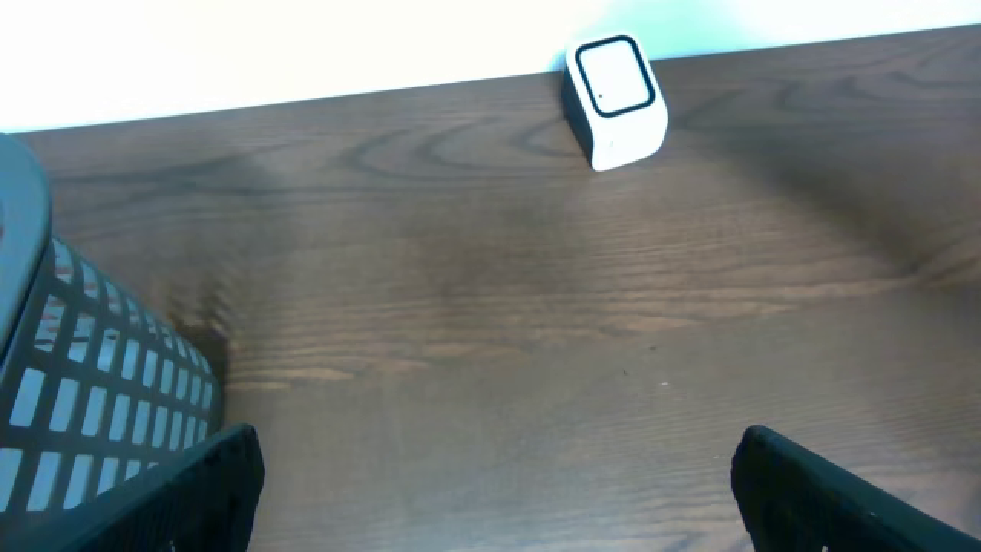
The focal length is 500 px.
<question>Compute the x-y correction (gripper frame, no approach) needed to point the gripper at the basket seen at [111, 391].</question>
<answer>8.8 inches left, then 4.5 inches down</answer>
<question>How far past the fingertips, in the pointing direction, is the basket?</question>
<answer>6.2 inches</answer>
